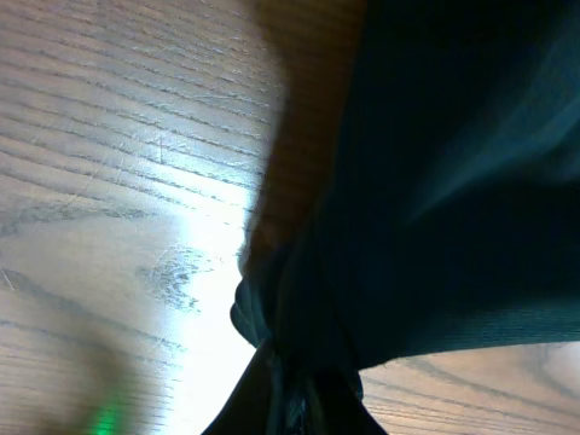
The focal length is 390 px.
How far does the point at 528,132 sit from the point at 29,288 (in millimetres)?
229

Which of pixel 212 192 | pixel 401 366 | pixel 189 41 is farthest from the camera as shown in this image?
pixel 401 366

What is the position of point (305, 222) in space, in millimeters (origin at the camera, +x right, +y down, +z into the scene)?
(7, 2, 174)

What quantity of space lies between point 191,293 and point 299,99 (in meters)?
0.104

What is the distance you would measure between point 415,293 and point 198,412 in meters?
0.144

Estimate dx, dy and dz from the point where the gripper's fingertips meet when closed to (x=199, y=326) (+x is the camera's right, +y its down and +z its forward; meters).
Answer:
(-0.046, 0.022, 0.104)

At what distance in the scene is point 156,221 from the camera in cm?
17.2

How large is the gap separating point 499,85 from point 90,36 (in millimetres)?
149

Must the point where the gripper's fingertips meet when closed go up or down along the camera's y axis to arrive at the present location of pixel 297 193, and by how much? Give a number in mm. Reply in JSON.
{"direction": "up", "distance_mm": 44}

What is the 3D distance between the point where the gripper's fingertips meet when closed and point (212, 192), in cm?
9.1

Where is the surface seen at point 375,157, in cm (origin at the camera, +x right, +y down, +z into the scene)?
(3.4, -2.4, 15.5)

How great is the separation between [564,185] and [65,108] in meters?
0.210

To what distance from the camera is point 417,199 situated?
0.164 meters

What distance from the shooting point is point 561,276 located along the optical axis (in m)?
0.184

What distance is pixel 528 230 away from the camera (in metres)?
0.177

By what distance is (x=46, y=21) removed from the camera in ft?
0.446

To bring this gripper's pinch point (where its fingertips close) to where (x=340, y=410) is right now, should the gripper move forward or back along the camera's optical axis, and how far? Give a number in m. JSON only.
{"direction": "back", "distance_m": 0.036}

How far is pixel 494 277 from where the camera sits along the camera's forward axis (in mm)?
182

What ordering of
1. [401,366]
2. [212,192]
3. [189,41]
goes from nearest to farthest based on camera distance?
[189,41] < [212,192] < [401,366]

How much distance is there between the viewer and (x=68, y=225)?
6.72 inches

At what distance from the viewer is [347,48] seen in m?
0.146

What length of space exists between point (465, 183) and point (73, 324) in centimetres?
19.6

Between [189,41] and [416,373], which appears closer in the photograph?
[189,41]

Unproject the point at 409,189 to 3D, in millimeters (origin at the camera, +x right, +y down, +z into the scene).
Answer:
(49, -12, 161)

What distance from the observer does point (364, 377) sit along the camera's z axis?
0.223 metres

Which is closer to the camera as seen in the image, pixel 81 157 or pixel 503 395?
pixel 81 157
